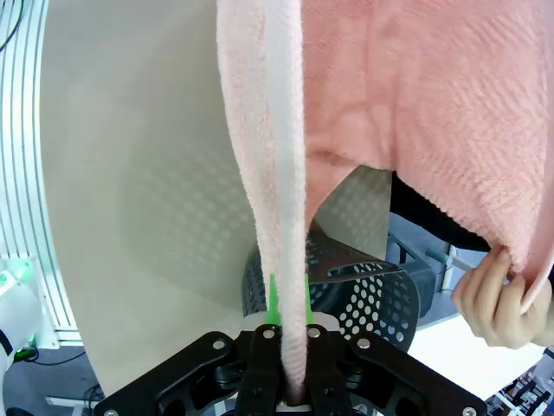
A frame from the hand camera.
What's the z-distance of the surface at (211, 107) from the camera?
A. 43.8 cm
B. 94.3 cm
A. 43.8 cm

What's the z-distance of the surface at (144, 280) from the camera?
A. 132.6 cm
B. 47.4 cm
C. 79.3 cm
B. 47.4 cm

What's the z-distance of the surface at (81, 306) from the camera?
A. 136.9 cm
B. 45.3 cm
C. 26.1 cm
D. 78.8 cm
B. 45.3 cm

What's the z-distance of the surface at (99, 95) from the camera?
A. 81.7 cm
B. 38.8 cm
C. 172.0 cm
B. 38.8 cm

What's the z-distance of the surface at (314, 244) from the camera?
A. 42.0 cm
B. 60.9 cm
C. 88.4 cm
A. 42.0 cm

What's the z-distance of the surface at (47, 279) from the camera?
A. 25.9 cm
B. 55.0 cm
B. 55.0 cm

